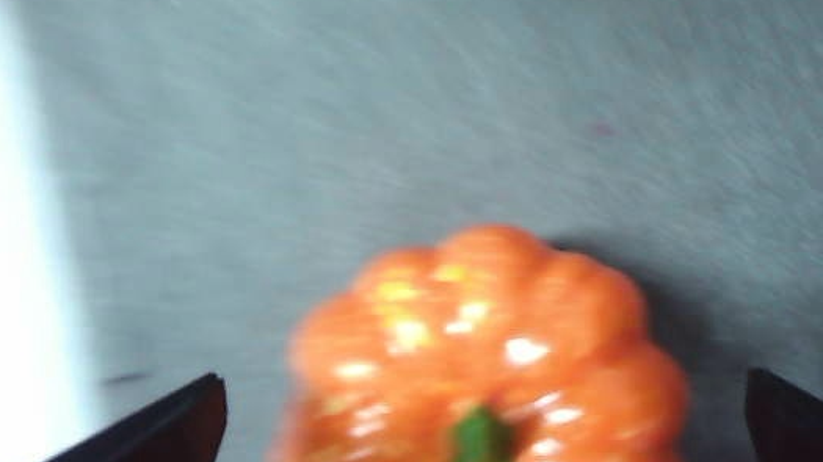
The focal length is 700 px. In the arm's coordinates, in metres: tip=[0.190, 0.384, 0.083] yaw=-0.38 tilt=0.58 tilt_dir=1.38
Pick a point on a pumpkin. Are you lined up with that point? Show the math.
Pumpkin: at (480, 415)
Going straight down, the gripper lands at: (493, 393)
Error right in the image ~ -0.002 m
Error up in the image ~ -0.003 m
Image right, in the arm's axes = (cos(yaw), sin(yaw)) = (cos(-0.38), sin(-0.38)) = (0.929, -0.371)
Image up, in the arm's axes = (-sin(yaw), cos(yaw)) = (0.371, 0.929)
Move = error right * image right + error up * image up = -0.002 * (0.929, -0.371) + (-0.003) * (0.371, 0.929) = (-0.003, -0.002) m
Goal = tip + move = (0.190, 0.384) + (-0.003, -0.002) = (0.187, 0.382) m
Length of the move = sqrt((-0.003)**2 + (-0.002)**2) = 0.004 m
Lined up (within 0.02 m)? 0.004 < 0.02, so yes
